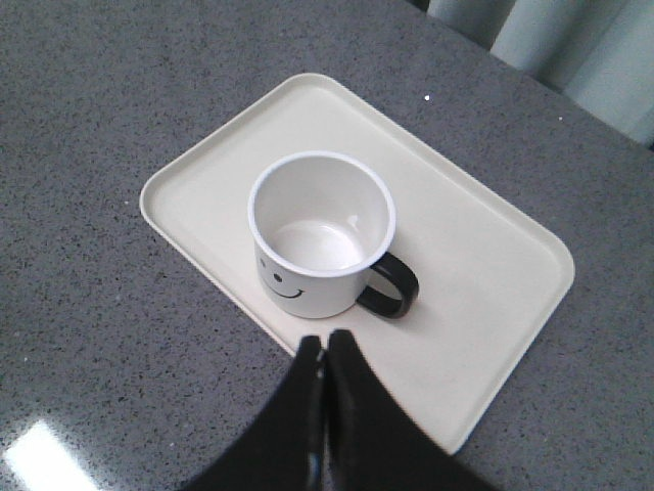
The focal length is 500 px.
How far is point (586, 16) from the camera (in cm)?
48.3
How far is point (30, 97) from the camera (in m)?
0.452
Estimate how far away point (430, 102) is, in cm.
49.6
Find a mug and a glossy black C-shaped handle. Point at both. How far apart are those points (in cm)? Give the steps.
Mug: at (321, 212), depth ≈ 38.8 cm
Glossy black C-shaped handle: at (389, 266), depth ≈ 31.0 cm
Gap across the image ≈ 5.6 cm
Depth gap = 38.8 - 31.0 = 7.8 cm
Distance = √(gap across the image² + depth gap²) = √(5.6² + 7.8²) = 9.6 cm
